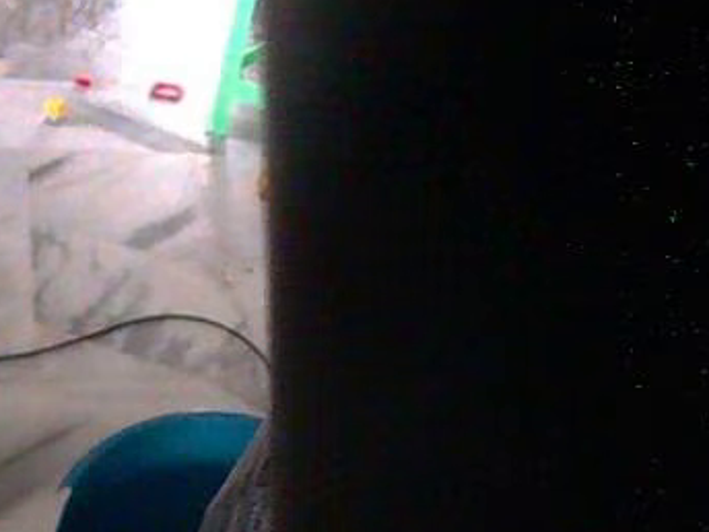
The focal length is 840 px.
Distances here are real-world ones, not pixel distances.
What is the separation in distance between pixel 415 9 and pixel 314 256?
0.016 metres

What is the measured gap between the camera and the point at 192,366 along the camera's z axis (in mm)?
1153

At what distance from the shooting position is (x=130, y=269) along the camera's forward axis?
1.300 meters

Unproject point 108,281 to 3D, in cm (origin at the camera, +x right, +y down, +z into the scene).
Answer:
(-37.2, 2.4, 126.8)

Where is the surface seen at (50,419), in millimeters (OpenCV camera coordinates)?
(-377, 191, 1039)

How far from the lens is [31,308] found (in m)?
1.197

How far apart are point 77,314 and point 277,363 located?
1.210 metres

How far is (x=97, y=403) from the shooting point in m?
1.072

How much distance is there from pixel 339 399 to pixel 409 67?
22mm

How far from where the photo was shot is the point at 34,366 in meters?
1.109

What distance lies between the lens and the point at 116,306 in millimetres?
1229

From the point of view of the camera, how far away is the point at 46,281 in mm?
1247

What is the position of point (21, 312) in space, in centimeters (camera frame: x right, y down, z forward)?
(-47.0, 6.6, 118.6)

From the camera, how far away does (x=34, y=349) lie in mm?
1130

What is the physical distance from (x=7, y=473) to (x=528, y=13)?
1039mm

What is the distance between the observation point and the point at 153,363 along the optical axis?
1141 millimetres
